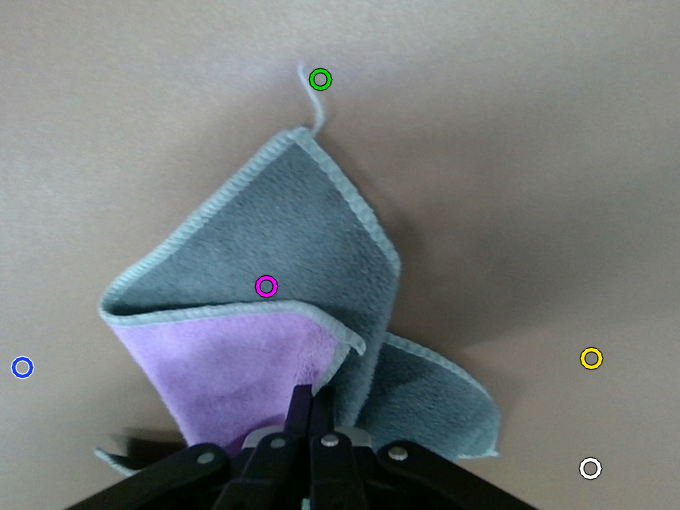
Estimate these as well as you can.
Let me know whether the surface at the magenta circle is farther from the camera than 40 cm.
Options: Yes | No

No

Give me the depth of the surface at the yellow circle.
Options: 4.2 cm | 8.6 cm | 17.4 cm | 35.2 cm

17.4 cm

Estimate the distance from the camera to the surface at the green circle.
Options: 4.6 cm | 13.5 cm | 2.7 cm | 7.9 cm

13.5 cm

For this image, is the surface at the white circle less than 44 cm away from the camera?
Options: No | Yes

Yes

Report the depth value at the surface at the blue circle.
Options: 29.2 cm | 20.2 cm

20.2 cm

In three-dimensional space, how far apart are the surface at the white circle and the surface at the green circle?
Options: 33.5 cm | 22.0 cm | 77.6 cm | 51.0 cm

22.0 cm

